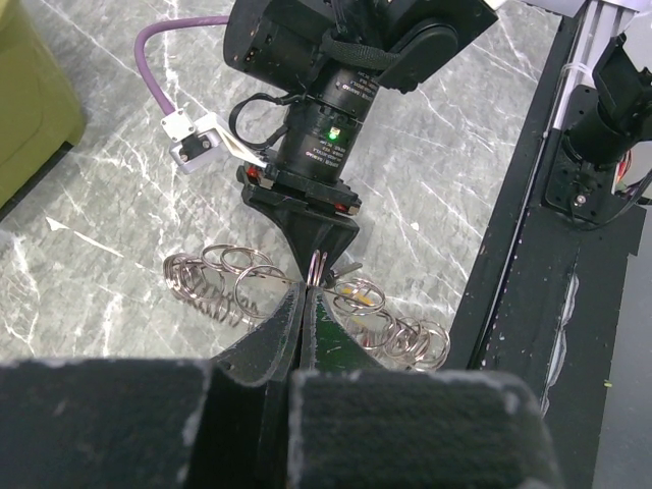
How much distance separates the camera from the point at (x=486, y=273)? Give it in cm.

42.2

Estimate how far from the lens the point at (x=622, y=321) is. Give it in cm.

40.1

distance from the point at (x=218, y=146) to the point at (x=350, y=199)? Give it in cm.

11.2

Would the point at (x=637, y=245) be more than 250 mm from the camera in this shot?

yes

